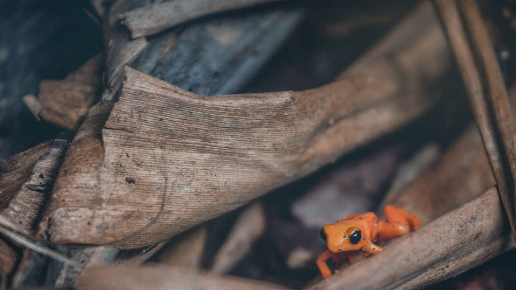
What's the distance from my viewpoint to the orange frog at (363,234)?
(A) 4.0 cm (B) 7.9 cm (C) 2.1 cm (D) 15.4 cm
B
